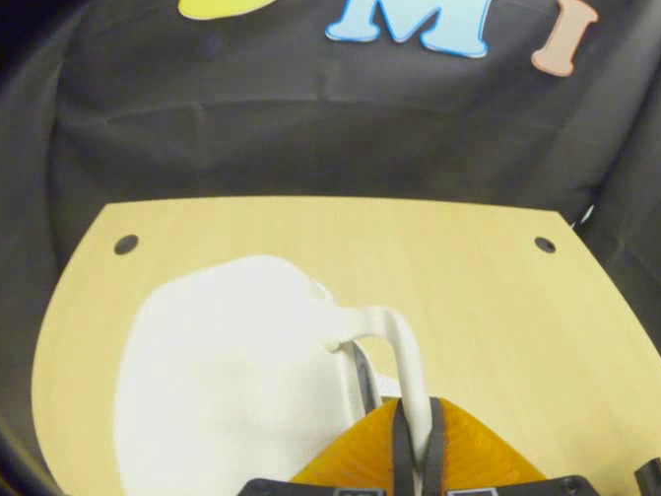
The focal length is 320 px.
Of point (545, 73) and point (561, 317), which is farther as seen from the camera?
point (545, 73)

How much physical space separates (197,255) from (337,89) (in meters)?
0.547

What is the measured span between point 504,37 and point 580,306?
0.781 meters

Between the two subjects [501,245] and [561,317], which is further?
[501,245]

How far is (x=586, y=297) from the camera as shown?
492 mm

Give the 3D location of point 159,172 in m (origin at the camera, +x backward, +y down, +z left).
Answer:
(-0.869, -0.268, 0.560)

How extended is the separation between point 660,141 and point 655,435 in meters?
1.027

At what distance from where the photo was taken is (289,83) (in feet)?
2.315

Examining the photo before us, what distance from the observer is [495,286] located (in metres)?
0.524

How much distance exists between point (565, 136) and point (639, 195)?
0.378 meters

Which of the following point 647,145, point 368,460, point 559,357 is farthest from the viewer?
point 647,145

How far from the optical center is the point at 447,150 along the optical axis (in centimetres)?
80.2

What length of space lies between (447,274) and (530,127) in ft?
1.987

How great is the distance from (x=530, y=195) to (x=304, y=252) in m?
0.779

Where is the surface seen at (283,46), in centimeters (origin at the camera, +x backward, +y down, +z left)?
(-63.6, -56.0, 16.3)

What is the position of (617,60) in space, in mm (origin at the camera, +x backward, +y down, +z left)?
(-490, -707, -793)

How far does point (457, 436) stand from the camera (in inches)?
3.56

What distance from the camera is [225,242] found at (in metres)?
0.618

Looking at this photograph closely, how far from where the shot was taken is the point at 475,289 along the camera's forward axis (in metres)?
0.519

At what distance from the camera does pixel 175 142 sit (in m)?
0.810

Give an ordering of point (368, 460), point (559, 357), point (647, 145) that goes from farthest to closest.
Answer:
point (647, 145)
point (559, 357)
point (368, 460)

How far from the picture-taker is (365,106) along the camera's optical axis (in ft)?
2.425
